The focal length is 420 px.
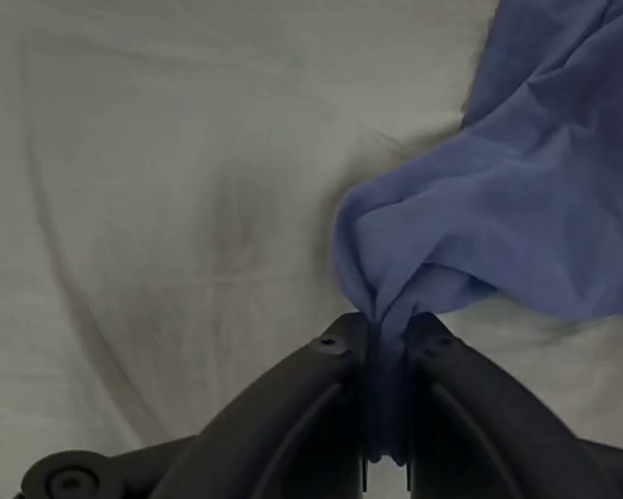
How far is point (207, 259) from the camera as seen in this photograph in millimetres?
175

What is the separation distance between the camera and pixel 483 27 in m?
0.238

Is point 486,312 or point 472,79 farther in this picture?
point 472,79

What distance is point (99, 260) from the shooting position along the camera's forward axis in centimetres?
17.3

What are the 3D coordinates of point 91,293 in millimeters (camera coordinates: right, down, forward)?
(-92, 23, 168)

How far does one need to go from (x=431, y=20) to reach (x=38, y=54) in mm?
262

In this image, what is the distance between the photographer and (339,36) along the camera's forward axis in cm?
22.8

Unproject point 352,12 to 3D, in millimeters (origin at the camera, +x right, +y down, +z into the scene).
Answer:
(22, -149, 237)

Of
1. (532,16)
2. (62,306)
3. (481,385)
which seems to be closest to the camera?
(481,385)

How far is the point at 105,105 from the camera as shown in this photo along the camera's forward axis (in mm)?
204

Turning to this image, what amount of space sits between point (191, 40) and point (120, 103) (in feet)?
0.191

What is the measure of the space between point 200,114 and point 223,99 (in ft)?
0.048

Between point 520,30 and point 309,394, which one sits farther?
point 520,30

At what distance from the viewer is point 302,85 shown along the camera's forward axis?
0.693 ft

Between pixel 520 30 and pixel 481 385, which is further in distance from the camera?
pixel 520 30

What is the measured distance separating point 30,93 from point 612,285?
0.320m

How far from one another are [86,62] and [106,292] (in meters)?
0.142

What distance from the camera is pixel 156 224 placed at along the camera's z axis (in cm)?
18.1

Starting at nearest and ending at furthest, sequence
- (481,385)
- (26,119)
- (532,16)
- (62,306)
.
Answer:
(481,385) < (62,306) < (26,119) < (532,16)

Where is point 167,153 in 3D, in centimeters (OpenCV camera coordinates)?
(-7.0, -4.2, 19.4)

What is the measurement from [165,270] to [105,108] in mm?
99

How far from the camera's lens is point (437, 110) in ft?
0.678

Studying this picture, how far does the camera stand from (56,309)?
16.4 centimetres
